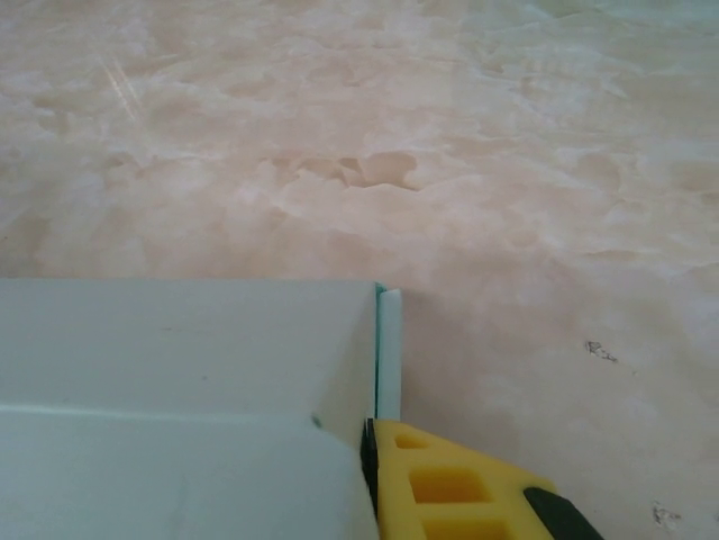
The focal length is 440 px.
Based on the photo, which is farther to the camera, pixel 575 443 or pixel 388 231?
pixel 388 231

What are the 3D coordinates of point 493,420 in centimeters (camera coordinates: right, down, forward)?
(4.6, 5.0, 15.1)

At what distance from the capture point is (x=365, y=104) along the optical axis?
25.6cm

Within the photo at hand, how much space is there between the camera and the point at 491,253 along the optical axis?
0.625 ft

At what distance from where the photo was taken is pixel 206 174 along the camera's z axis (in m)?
0.233

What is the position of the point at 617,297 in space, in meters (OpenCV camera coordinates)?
(0.102, 0.009, 0.174)

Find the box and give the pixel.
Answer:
[180, 349]

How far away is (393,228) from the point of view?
0.202m

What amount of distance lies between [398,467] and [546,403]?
10.3 centimetres

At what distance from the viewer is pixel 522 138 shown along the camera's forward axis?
23.0 centimetres

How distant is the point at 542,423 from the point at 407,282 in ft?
0.239

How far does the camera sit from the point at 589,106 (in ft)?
0.786

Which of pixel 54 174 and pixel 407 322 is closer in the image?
pixel 407 322

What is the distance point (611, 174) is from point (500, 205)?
2.28 inches

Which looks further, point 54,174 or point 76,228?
point 54,174

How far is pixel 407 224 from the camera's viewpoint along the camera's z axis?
0.666 feet

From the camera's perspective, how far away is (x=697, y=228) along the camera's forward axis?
0.620 feet

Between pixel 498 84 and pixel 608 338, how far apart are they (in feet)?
0.538
